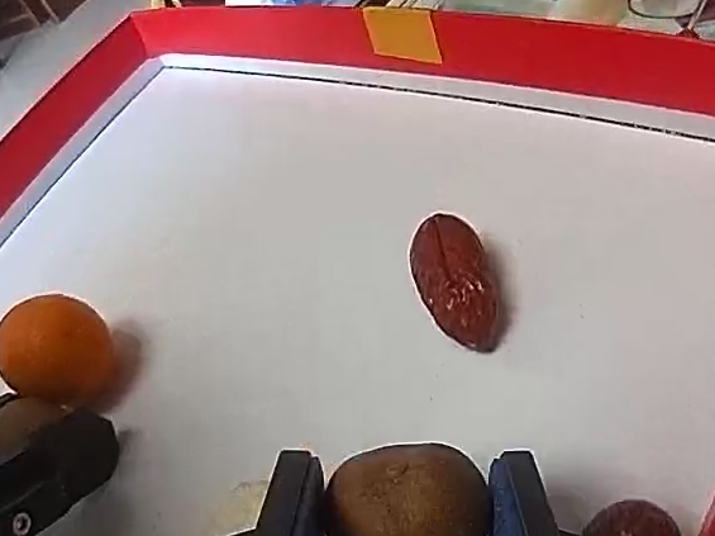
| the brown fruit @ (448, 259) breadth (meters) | 0.016 |
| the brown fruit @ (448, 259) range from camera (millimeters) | 163 |
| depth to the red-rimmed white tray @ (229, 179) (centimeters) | 23.5 |
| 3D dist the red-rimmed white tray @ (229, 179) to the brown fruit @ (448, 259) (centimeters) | 9.8 |
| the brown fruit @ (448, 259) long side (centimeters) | 3.1 |
